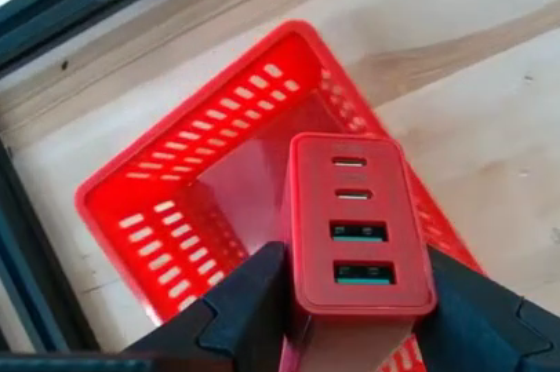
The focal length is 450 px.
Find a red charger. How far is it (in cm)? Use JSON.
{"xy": [357, 245], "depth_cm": 8.8}
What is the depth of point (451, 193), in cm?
20.4
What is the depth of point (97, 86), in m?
0.226
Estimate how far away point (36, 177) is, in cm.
23.9
